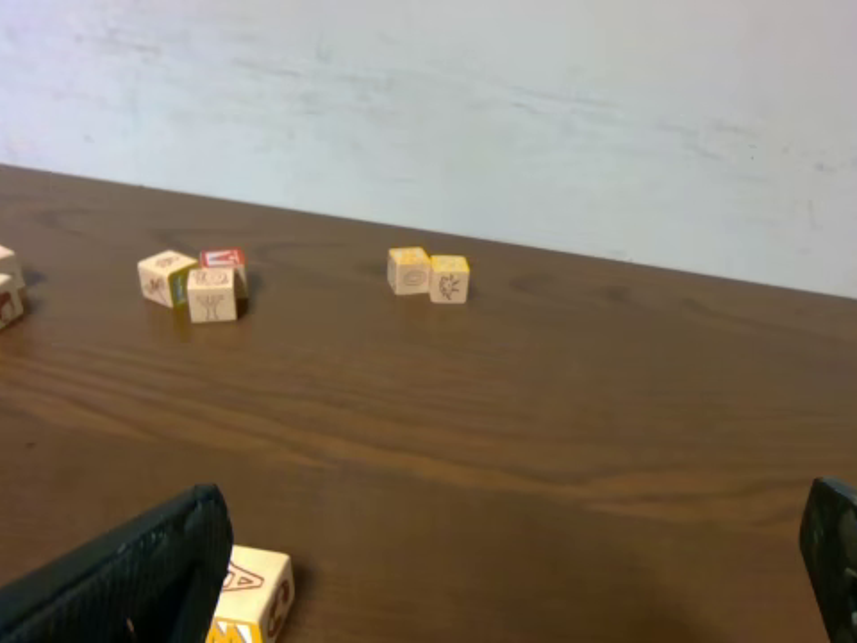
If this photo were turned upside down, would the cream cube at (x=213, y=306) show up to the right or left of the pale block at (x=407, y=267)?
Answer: right
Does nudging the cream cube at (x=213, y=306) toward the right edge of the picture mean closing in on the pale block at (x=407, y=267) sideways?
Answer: yes
